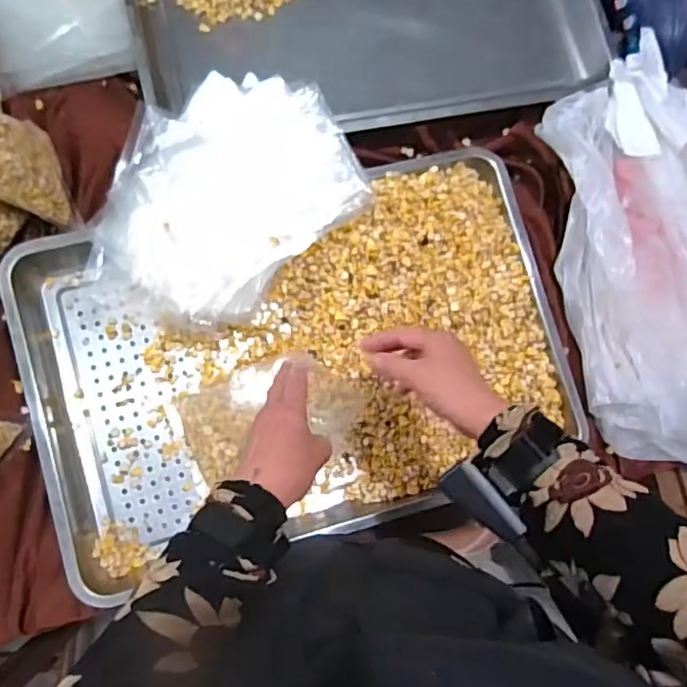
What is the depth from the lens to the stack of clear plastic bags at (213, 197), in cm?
65.3
